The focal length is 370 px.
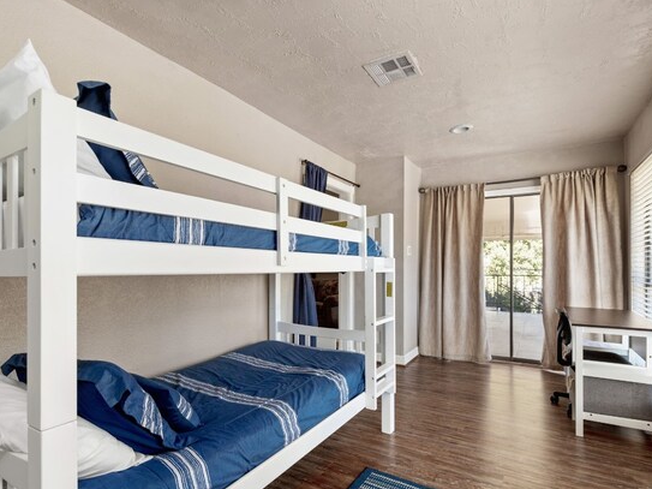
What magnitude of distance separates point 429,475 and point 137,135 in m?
2.17

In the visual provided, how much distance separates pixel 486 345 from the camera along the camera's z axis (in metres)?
4.30

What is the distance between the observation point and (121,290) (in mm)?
1994

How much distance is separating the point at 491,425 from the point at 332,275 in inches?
115

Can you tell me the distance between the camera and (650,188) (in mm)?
3042

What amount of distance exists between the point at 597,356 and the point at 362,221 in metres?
2.03

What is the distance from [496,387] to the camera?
3.48 m

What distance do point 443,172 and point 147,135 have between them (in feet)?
13.6

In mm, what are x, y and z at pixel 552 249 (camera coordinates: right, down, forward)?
(2457, 53, 4017)

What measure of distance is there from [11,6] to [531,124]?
3.66m

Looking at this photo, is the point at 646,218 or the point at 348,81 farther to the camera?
the point at 646,218

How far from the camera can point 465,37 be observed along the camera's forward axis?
2.07 metres

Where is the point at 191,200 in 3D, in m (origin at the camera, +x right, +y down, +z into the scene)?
(-0.44, -0.15, 1.21)

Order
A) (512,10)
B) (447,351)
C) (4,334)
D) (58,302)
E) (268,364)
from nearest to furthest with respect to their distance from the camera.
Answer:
(58,302) → (4,334) → (512,10) → (268,364) → (447,351)

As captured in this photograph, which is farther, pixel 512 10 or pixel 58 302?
pixel 512 10

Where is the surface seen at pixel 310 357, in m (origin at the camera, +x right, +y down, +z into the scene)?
(-0.10, 0.76, 2.46)

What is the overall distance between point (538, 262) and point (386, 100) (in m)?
2.81

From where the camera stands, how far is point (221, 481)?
125 cm

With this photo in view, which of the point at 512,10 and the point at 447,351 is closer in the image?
the point at 512,10

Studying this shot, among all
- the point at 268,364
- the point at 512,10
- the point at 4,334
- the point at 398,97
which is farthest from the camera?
the point at 398,97

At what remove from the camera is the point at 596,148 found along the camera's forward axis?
12.7 feet

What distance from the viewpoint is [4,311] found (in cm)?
157

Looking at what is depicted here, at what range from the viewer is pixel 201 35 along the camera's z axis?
2.04 meters
